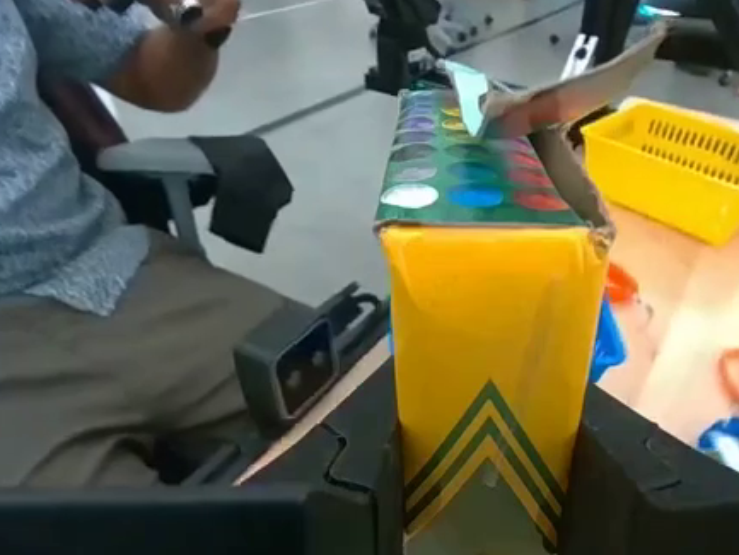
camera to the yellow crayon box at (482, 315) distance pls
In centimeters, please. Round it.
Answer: Its depth is about 7 cm.
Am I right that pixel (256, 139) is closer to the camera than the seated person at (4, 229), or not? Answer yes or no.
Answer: No
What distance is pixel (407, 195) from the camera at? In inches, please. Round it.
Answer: Close to 3 in.
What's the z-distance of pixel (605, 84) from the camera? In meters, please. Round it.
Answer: Its depth is about 0.09 m.
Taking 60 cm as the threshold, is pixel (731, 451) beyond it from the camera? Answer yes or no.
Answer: No
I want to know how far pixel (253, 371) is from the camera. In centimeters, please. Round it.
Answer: It's 27 cm away.
